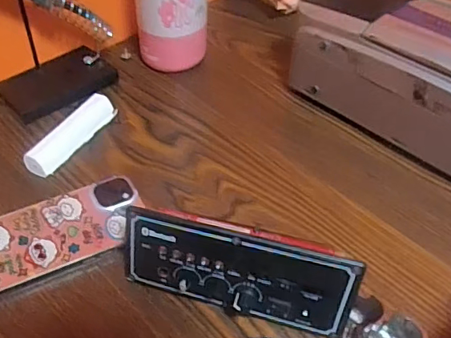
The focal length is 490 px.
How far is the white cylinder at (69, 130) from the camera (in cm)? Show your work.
Edges: (29, 171), (110, 101)
True size ~ 9.9 cm
Size in pixels = sqrt((110 - 29)**2 + (171 - 101)**2) = 107 px
Depth = focal length * true size / size in pixels = 490 * 9.9 / 107 = 45.3 cm
